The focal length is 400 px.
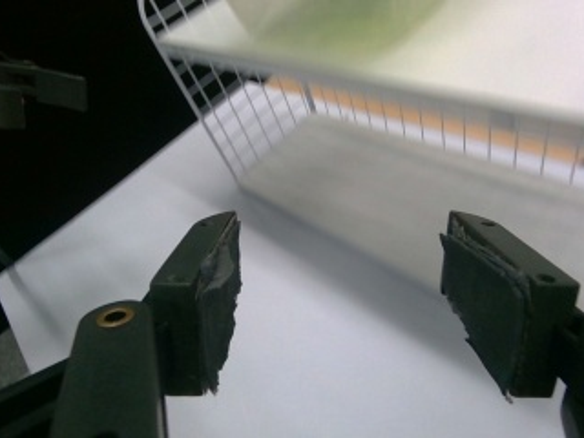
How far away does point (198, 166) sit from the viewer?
1.880 ft

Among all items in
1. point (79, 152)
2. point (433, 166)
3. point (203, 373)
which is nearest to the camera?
point (203, 373)

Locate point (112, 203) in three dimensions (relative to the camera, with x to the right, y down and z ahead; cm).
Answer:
(-25.8, -2.2, 58.0)

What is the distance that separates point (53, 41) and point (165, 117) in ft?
1.117

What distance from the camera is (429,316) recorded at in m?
0.320

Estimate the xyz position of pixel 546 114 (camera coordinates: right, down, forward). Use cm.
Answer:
(10.5, -4.3, 15.8)

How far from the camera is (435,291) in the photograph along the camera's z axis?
0.331 metres

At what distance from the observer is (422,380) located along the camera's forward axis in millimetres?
290

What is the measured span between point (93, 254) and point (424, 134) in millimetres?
434

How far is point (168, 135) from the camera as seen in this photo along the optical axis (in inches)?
49.81

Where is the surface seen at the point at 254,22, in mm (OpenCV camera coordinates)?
(-29, -156, 315)

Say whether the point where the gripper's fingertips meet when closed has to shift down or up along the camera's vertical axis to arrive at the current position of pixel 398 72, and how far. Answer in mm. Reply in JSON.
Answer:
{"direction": "up", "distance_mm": 84}

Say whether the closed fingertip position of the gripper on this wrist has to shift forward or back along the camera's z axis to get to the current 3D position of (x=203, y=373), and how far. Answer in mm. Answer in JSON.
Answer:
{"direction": "back", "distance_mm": 39}

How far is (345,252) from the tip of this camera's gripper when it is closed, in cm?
28.1

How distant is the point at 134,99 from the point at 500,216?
1.084m

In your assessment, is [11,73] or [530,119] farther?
[11,73]

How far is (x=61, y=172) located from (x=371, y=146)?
995mm

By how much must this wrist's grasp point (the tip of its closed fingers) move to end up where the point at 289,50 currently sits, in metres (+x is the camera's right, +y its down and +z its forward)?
(-0.015, -0.120, 0.155)

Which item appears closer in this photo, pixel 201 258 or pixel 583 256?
pixel 201 258

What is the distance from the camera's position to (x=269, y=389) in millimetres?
327

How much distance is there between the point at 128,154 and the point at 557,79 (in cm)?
122.4

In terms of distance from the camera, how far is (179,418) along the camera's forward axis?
336mm

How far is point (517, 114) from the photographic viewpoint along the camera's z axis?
168 millimetres

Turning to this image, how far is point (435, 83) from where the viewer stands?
0.191 metres

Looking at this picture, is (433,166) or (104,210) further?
(104,210)

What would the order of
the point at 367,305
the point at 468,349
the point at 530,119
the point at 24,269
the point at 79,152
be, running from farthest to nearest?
1. the point at 79,152
2. the point at 24,269
3. the point at 367,305
4. the point at 468,349
5. the point at 530,119

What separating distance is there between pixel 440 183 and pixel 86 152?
3.477 feet
